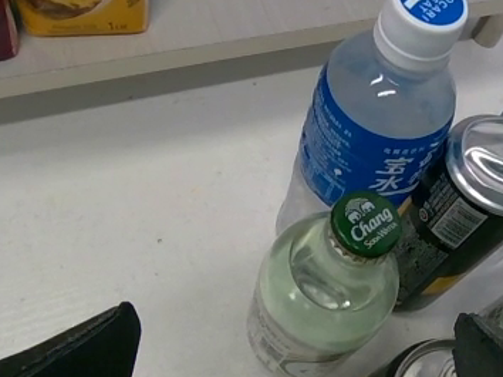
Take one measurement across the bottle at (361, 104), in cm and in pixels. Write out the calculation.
Physical span ≈ 5.8 cm
Endpoints: (316, 90), (446, 132)
Apparent span = sqrt((446 - 316)^2 + (132 - 90)^2) = 137 px
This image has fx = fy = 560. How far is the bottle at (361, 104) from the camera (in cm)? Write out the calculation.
Distance from the camera = focal length * physical span / apparent span = 560 * 5.8 / 137 = 23.7 cm
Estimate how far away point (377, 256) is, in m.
0.200
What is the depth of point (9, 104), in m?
0.378
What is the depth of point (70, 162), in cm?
37.1
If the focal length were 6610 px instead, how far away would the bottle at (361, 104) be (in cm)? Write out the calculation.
Distance from the camera = focal length * physical span / apparent span = 6610 * 5.8 / 137 = 279.8 cm
